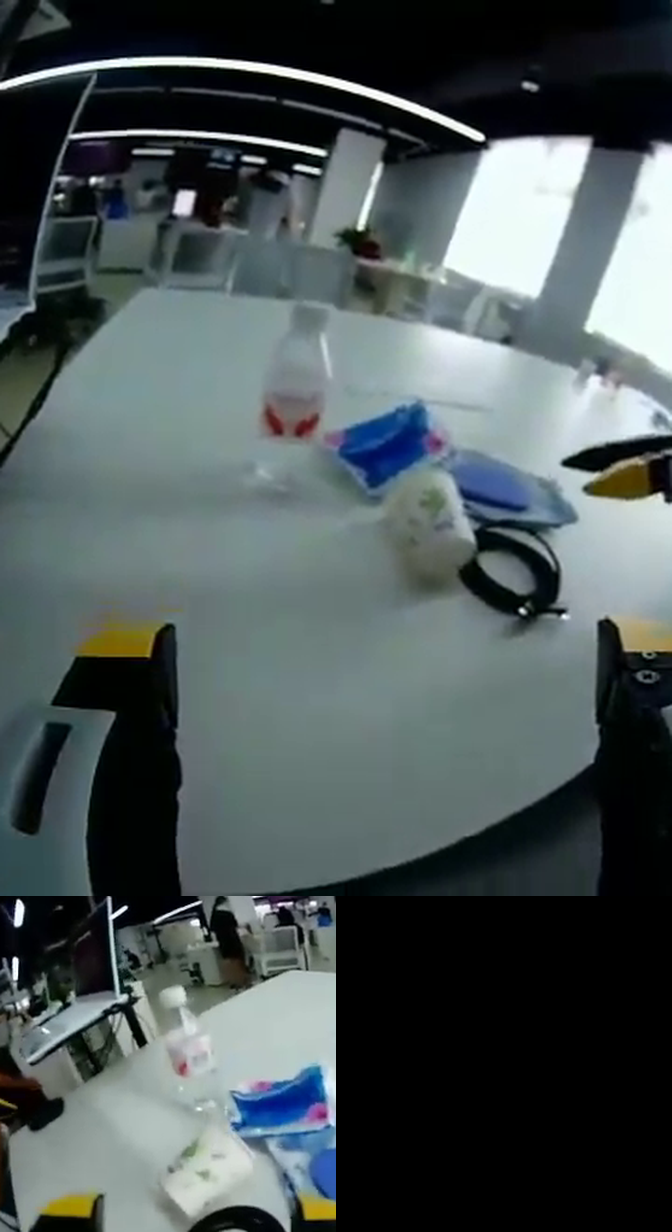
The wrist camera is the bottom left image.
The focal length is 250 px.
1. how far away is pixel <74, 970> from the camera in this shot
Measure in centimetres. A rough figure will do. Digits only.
76
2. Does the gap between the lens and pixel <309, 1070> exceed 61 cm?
nope
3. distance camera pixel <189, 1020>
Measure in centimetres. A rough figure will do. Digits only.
31
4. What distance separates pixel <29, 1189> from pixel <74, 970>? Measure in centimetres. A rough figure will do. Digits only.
68
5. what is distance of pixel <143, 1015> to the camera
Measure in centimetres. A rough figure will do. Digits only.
208
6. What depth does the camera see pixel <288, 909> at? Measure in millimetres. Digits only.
2313
